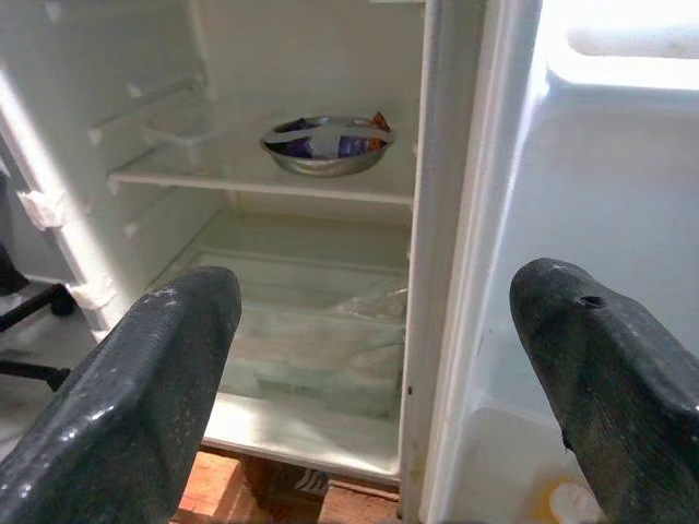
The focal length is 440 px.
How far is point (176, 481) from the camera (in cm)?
7.0
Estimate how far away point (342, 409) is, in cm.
67.2
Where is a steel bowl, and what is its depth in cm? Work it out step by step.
Location: (324, 145)
Endpoints: (265, 150), (392, 142)
Size in pixels = √((392 − 265)² + (150 − 142)²) = 127 px
True size ≈ 14.6 cm
Distance = focal length × true size / size in pixels = 440 × 14.6 / 127 = 50.6 cm
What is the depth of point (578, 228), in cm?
23.2
